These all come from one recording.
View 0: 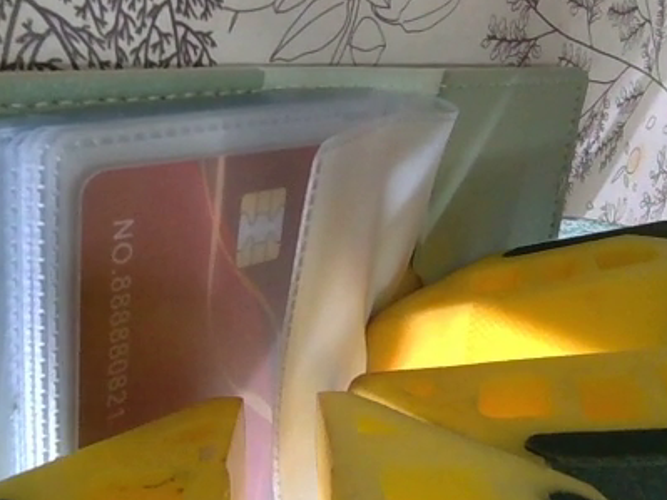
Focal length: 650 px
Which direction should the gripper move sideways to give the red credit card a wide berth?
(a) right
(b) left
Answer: a
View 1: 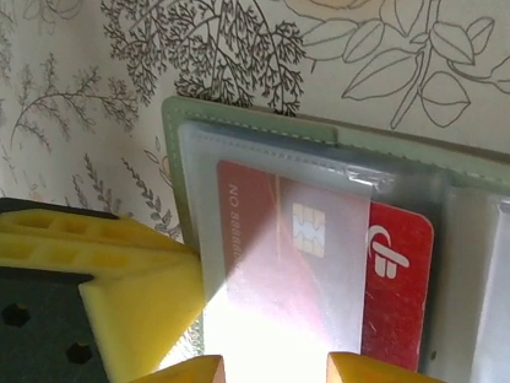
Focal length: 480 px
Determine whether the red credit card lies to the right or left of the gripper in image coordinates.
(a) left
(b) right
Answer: b
